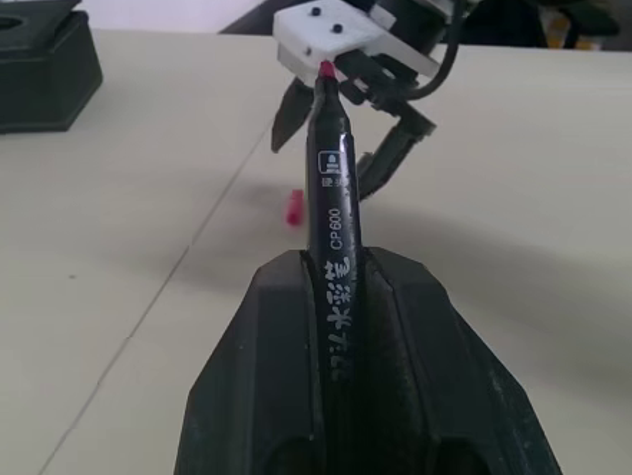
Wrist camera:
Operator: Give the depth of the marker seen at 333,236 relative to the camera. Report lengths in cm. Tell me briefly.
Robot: Measured from the camera, the marker seen at 333,236 is 9.2 centimetres away.
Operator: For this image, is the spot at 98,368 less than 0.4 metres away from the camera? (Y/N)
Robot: Y
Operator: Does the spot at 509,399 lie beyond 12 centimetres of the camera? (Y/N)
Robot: N
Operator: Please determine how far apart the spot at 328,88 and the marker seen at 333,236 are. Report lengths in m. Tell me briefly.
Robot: Straight-line distance, the spot at 328,88 to the marker seen at 333,236: 0.046 metres.
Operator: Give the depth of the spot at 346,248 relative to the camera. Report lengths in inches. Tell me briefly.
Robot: The spot at 346,248 is at a depth of 3.5 inches.
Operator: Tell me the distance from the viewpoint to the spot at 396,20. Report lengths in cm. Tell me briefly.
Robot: Along the camera's viewing axis, the spot at 396,20 is 31.1 centimetres out.
